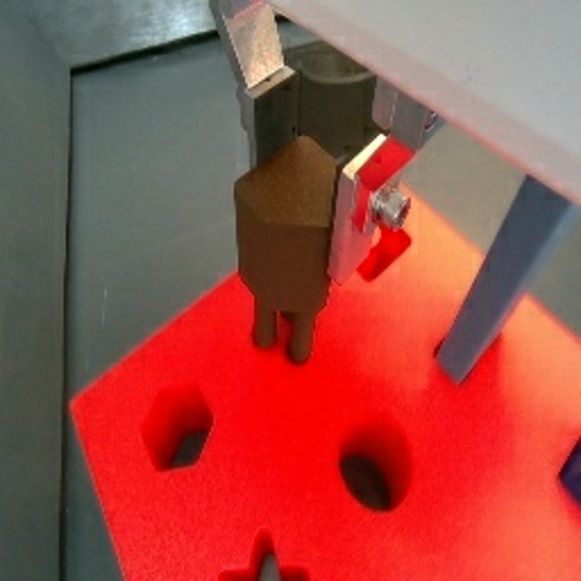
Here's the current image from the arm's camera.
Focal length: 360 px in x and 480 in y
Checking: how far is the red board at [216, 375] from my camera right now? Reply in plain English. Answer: Seen from the camera, the red board at [216, 375] lies at a depth of 18.8 cm.
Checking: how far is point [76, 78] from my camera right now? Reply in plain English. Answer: Seen from the camera, point [76, 78] lies at a depth of 42.7 cm.
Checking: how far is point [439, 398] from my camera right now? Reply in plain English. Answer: Seen from the camera, point [439, 398] lies at a depth of 17.9 cm.
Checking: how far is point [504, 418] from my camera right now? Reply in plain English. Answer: Seen from the camera, point [504, 418] lies at a depth of 17.3 cm.
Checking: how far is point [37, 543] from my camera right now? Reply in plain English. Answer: Seen from the camera, point [37, 543] lies at a depth of 18.4 cm.
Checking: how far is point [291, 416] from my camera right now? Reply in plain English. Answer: Seen from the camera, point [291, 416] lies at a depth of 17.7 cm.
